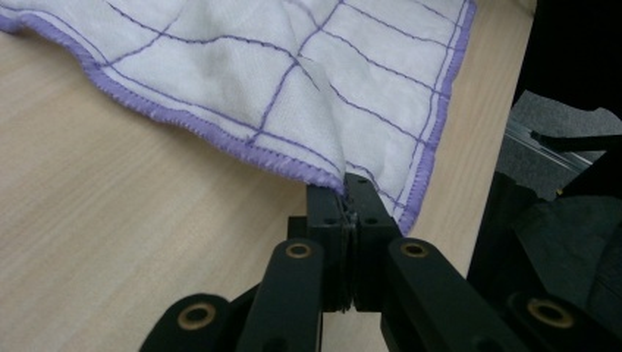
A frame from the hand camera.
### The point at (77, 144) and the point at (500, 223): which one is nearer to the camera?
The closer one is the point at (77, 144).

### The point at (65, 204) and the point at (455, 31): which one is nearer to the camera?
The closer one is the point at (65, 204).

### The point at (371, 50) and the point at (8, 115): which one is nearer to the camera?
The closer one is the point at (8, 115).

